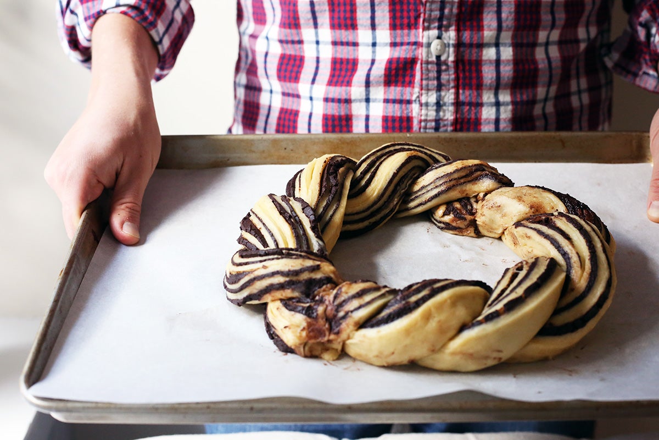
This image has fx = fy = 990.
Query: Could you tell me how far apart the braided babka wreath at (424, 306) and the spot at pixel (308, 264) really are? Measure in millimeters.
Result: 89 mm.
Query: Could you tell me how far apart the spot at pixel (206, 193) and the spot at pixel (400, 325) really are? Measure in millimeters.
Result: 263 mm.
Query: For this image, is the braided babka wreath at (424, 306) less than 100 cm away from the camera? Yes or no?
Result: Yes.
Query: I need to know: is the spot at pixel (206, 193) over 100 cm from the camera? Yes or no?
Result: No.
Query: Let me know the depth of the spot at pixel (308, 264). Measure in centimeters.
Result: 67.4 cm.
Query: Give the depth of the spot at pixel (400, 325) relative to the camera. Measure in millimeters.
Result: 632 mm.
